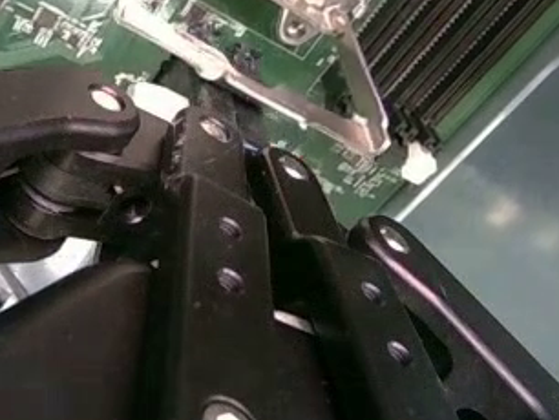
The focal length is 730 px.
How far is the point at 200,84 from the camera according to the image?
14.6cm

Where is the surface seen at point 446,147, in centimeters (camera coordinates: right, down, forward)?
(5.0, -2.0, 23.1)

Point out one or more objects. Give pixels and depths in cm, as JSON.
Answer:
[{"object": "locking lever", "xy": [360, 92], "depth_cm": 20.2}]

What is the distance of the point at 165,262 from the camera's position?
3.41 inches

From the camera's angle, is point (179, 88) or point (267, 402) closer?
point (267, 402)

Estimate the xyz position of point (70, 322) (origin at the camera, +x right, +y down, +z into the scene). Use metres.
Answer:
(-0.021, 0.012, 0.074)

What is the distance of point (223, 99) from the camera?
145 millimetres

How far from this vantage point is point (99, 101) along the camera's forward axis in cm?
11.4

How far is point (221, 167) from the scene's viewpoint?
0.119m

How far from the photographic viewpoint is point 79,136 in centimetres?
10.4

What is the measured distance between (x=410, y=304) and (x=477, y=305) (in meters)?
0.010

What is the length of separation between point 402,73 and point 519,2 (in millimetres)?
36

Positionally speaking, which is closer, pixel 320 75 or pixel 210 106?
pixel 210 106

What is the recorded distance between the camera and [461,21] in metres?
0.204

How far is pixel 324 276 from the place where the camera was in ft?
0.326

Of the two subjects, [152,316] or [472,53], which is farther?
[472,53]

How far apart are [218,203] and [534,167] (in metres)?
0.129

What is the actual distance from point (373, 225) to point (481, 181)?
0.100 meters
